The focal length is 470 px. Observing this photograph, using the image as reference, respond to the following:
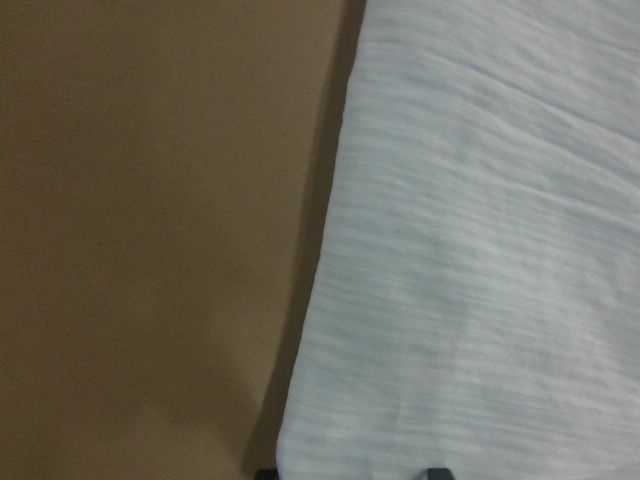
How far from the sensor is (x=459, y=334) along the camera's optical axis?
0.156m

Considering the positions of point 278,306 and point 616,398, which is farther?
point 616,398

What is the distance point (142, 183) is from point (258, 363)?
0.066 metres

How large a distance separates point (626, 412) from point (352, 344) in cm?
11.0

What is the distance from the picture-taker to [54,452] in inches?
5.41

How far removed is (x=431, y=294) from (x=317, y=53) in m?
0.085

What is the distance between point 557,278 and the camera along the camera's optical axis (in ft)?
0.533

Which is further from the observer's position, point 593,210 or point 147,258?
point 593,210

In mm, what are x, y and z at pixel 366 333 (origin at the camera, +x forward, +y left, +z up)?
(148, -15, -29)

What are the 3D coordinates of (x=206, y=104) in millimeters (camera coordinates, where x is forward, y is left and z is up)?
(141, 35, 42)

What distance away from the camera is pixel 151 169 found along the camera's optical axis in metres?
0.139

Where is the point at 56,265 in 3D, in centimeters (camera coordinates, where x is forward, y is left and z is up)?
(13.5, 7.7, -0.7)

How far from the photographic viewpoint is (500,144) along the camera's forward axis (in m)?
0.154

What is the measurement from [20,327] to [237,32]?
0.108 meters

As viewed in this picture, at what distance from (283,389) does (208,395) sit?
0.023 metres

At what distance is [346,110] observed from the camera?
14.5 cm

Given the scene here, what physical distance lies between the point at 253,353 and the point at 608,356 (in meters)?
0.128

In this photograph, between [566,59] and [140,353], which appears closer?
[140,353]

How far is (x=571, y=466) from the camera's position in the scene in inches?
6.62

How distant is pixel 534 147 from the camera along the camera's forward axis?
0.157 metres

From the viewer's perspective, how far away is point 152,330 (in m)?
0.141
